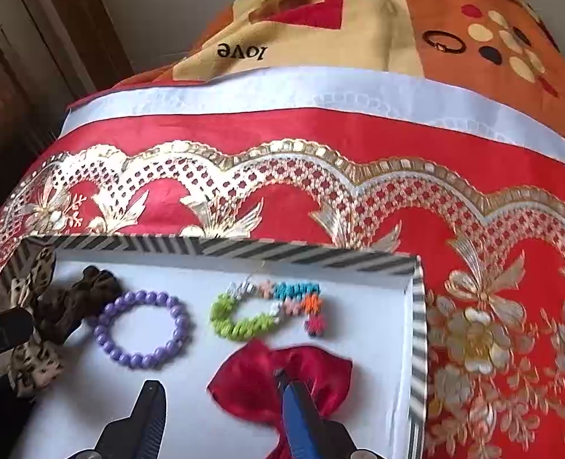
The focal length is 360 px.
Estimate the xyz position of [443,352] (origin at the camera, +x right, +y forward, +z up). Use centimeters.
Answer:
(10.6, 20.3, -7.2)

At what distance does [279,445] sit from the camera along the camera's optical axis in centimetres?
15.5

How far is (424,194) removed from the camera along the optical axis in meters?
0.26

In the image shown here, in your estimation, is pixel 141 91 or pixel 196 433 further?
pixel 141 91

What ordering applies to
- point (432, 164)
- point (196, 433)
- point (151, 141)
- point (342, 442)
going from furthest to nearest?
point (151, 141), point (432, 164), point (196, 433), point (342, 442)

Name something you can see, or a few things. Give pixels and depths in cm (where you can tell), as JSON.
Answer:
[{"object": "red bow", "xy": [250, 383], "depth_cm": 18.4}, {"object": "purple bead bracelet", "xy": [140, 328]}, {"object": "multicoloured bracelet", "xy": [262, 311]}]

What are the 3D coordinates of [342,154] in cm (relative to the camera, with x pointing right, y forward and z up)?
(4.9, 27.9, 6.0)

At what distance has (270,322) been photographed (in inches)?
8.56

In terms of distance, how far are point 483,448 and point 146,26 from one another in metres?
0.80

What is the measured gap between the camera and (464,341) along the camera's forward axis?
206 millimetres

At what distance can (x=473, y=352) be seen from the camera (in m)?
0.20

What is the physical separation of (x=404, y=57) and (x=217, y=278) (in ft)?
0.89

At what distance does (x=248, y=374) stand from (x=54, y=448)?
14.7cm

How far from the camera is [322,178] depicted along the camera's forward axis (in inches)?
10.80

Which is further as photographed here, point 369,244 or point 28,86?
point 28,86

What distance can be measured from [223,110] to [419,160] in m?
0.18

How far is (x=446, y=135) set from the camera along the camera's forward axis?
0.27 m

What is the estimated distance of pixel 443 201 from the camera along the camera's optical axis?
0.26 metres
